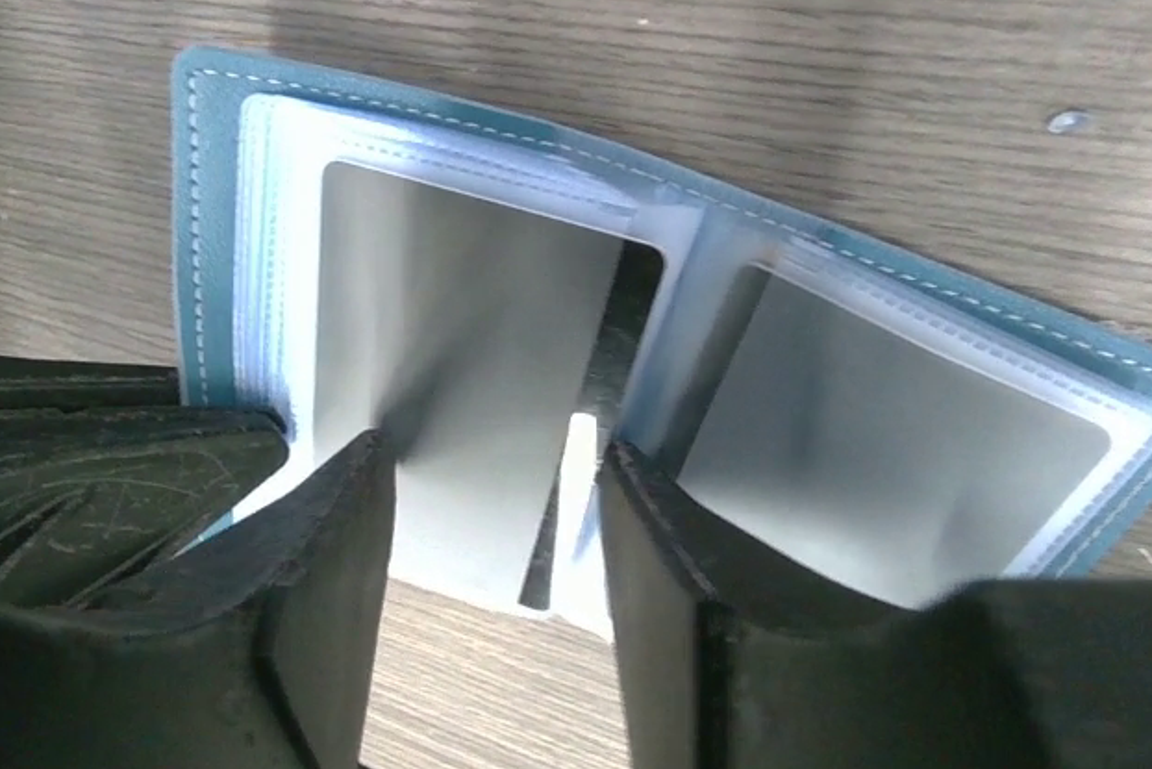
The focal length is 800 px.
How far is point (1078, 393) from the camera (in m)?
0.109
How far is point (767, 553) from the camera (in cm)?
9.2
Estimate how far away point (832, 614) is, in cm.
7.0
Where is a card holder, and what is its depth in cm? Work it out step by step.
Location: (471, 282)
Endpoints: (176, 255), (1104, 551)
Size in pixels = sqrt((1104 - 176)^2 + (551 - 255)^2) = 974 px
Real size: about 15.3 cm
Depth = focal length * real size / size in pixels = 800 * 15.3 / 974 = 12.6 cm
